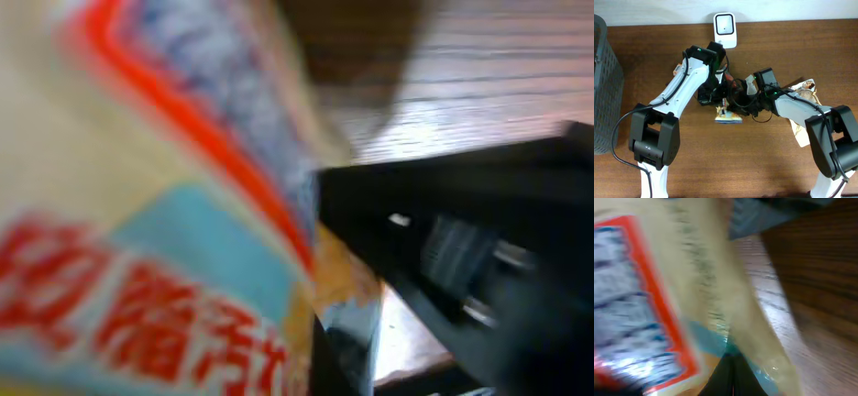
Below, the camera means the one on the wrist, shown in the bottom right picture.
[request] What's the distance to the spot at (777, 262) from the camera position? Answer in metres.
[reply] I'd estimate 0.107 m.
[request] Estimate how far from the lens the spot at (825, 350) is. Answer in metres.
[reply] Looks like 0.098 m.
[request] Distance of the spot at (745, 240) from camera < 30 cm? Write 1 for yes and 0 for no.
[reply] 1
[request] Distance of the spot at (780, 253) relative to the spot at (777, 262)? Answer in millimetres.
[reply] Best guess: 6 mm.
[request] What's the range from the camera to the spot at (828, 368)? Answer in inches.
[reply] It's about 3.9 in away.
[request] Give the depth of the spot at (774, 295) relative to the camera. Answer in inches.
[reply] Looks like 4.6 in.
